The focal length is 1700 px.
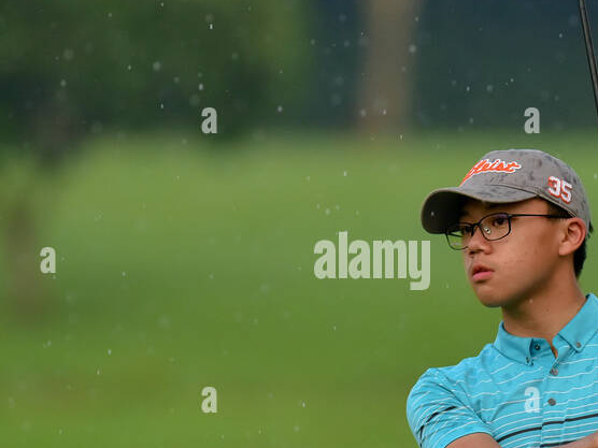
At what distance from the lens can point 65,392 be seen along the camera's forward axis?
15759 millimetres

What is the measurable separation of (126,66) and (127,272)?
2241 mm

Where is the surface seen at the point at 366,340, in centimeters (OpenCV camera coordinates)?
(66, 114, 1664)

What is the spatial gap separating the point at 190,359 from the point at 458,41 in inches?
160

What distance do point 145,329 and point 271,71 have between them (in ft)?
10.0

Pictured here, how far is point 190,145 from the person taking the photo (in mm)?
17535

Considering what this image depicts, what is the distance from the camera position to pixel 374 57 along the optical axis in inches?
680

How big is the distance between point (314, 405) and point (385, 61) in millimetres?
3728

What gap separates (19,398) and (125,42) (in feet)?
11.1

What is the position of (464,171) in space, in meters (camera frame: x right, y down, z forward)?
(1.66, -0.53, 17.03)

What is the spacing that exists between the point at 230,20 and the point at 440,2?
8.77 feet

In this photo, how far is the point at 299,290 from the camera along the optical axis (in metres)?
17.4

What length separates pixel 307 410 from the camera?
15.6 meters

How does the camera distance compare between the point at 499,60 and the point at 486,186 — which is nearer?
the point at 486,186

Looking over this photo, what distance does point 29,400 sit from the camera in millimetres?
15558

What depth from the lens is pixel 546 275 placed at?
3043mm

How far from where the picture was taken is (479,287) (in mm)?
3034

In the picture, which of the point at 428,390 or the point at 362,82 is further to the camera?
the point at 362,82

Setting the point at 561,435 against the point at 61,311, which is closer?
the point at 561,435

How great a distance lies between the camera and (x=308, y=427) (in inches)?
598

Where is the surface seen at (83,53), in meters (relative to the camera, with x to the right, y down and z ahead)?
(-1.96, -1.55, 15.63)
